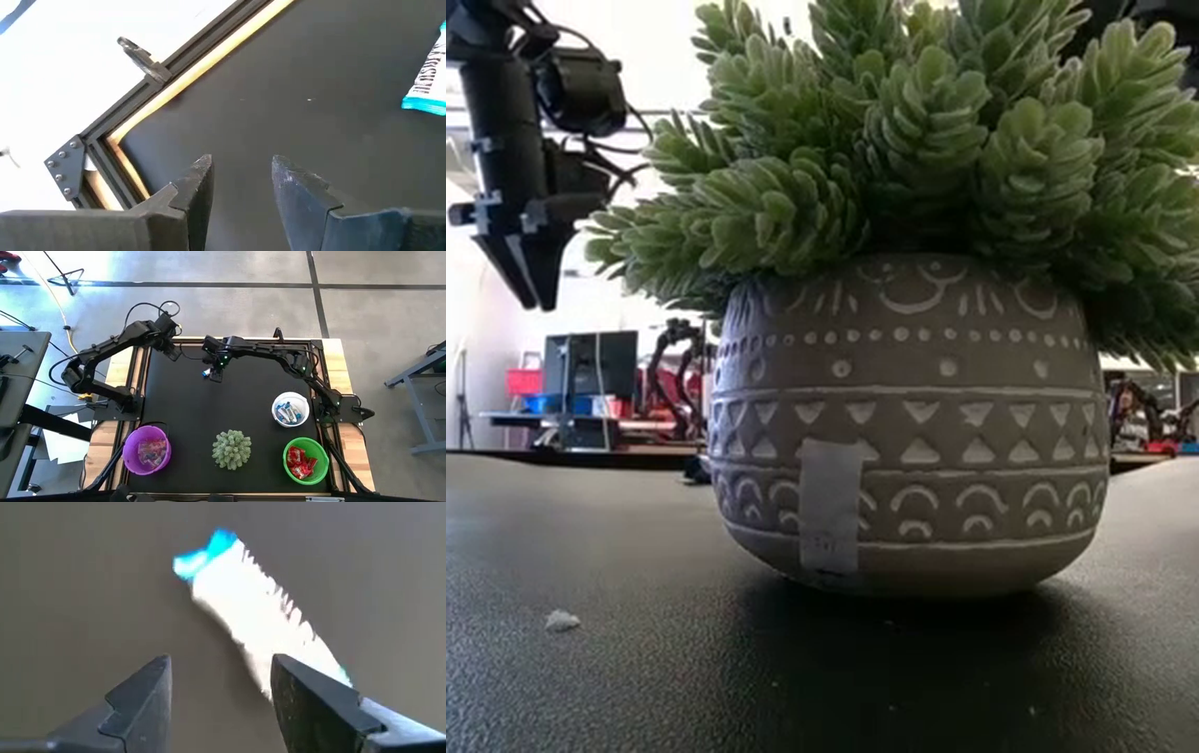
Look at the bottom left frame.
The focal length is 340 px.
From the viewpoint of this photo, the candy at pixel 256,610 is 14.3cm away.
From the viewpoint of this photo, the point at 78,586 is 15.4cm away.
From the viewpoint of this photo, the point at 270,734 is 15.9cm away.
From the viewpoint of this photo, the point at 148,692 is 7.4cm away.
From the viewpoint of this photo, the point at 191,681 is 15.7cm away.
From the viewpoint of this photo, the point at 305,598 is 15.8cm away.
